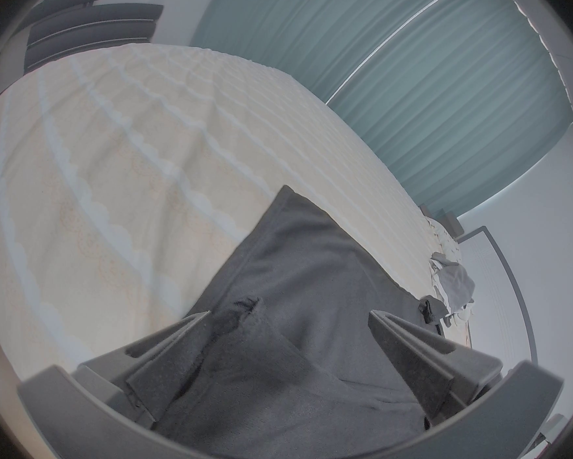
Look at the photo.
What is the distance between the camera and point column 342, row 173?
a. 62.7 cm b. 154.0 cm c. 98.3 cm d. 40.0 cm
d
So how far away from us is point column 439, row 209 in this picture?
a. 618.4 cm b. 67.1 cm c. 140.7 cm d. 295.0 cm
c
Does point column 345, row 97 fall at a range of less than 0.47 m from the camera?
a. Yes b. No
b
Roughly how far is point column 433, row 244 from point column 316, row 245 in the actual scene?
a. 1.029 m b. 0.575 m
a
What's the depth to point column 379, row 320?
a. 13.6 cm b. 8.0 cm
b
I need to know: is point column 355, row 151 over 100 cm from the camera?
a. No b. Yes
a
